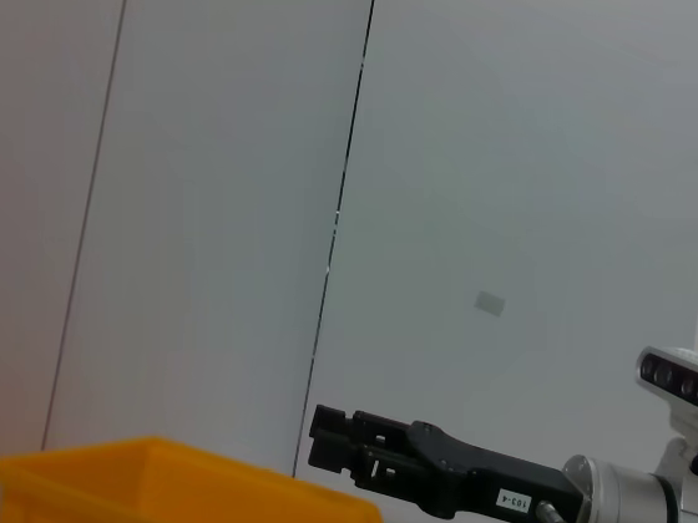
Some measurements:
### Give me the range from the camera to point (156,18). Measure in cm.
About 58.1 centimetres.

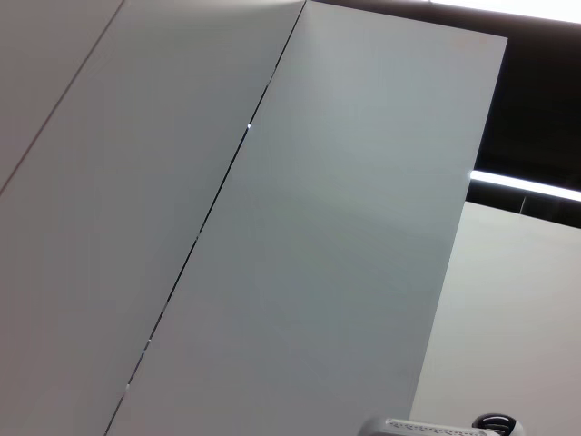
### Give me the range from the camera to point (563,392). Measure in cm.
About 250.5 centimetres.

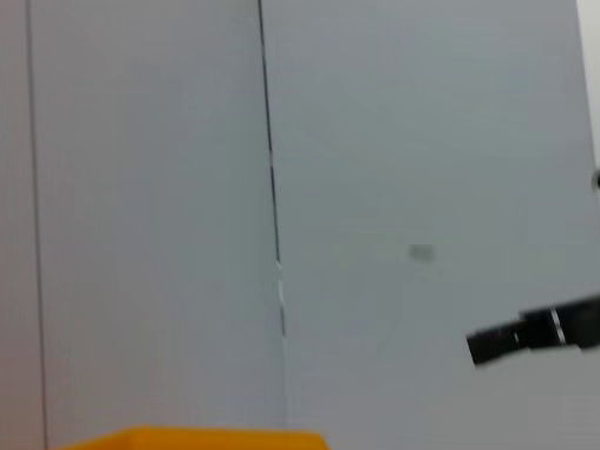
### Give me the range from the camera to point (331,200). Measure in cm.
About 94.2 centimetres.

